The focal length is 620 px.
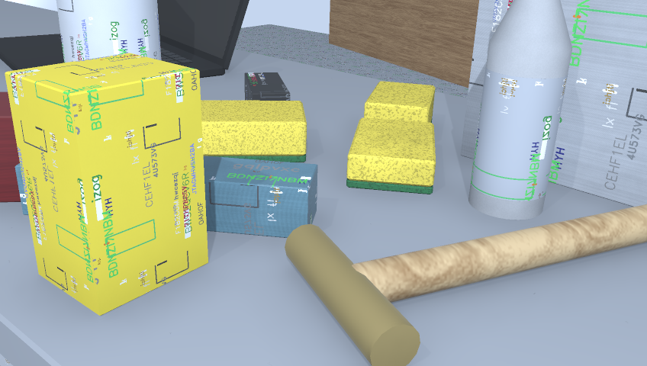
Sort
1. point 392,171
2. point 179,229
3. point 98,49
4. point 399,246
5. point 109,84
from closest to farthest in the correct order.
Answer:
point 109,84
point 179,229
point 399,246
point 392,171
point 98,49

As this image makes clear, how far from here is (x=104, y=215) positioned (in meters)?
0.31

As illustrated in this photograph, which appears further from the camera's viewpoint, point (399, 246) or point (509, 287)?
point (399, 246)

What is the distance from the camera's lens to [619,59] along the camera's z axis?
45.9cm

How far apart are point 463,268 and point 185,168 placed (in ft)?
0.54

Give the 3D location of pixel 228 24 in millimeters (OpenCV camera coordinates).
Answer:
(-129, -216, 845)

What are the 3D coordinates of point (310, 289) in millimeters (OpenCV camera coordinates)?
(-8, 61, 359)

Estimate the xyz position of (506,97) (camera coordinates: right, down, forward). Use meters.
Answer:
(0.125, -0.058, 0.424)

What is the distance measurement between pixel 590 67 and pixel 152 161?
0.34m

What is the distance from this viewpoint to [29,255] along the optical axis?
15.16 inches

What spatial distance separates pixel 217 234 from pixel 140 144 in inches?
4.54

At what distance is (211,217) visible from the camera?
0.42m

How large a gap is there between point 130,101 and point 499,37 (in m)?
0.25

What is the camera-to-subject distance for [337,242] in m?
0.41

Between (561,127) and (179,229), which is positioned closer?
(179,229)

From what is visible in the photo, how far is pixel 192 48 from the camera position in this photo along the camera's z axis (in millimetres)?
914

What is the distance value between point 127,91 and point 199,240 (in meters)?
0.10

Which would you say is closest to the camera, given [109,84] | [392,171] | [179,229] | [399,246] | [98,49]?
[109,84]

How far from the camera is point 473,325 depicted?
1.087 feet

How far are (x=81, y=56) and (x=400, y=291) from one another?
0.38m

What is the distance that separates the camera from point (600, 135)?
48.2 centimetres

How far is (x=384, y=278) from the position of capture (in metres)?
0.33

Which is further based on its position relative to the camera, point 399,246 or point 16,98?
point 399,246
